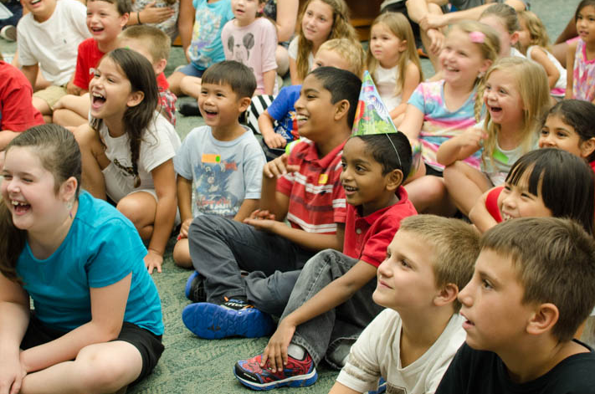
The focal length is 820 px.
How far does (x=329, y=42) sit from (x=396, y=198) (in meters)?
1.33

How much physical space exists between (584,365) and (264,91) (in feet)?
10.5

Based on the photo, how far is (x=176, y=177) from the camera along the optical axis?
288 cm

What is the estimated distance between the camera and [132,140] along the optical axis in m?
2.78

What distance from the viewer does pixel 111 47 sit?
375cm

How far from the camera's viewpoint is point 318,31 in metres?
3.79

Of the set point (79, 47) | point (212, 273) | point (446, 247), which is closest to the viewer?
point (446, 247)

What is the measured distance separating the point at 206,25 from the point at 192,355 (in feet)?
9.13

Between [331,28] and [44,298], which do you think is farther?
[331,28]

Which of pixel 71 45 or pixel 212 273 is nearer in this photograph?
pixel 212 273

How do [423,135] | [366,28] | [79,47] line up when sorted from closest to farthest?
1. [423,135]
2. [79,47]
3. [366,28]

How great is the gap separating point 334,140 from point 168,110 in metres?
1.08

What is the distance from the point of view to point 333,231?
2449mm

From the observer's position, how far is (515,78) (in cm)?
265

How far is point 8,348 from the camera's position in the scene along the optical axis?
1.91 metres

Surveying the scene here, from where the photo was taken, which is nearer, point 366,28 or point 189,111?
point 189,111

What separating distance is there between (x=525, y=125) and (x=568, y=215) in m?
0.90

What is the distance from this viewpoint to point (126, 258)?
1897 millimetres

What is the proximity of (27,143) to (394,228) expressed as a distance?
0.89 m

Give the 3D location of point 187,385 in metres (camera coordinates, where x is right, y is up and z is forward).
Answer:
(-0.28, -0.48, 2.09)

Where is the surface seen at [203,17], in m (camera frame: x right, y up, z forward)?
(-0.54, 1.03, 4.68)

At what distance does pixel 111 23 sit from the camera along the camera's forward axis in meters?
3.70

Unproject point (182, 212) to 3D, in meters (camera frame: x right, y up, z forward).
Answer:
(-0.40, -0.06, 2.86)
